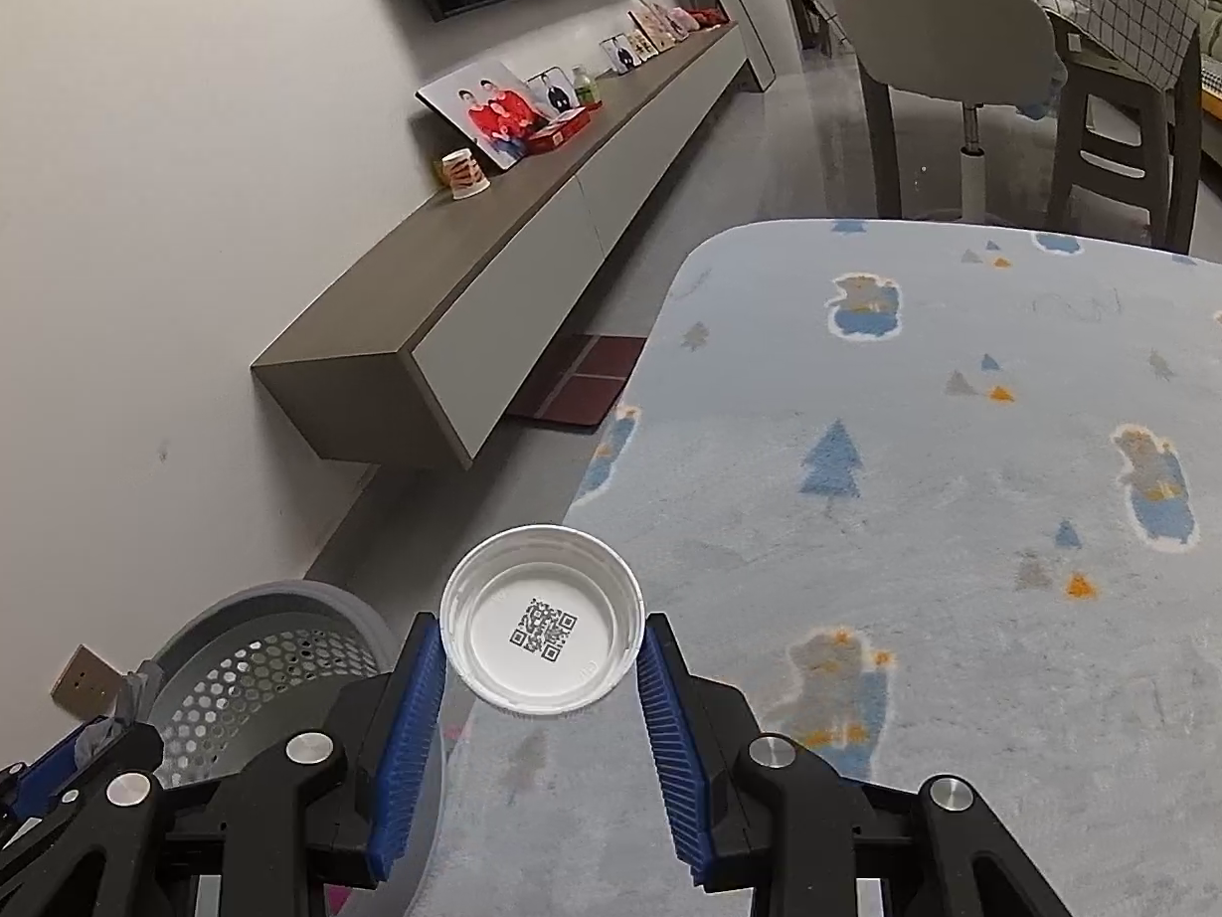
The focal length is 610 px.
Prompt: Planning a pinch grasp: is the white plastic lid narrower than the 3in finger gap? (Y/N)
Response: Y

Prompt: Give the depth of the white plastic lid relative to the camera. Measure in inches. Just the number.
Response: 5.0

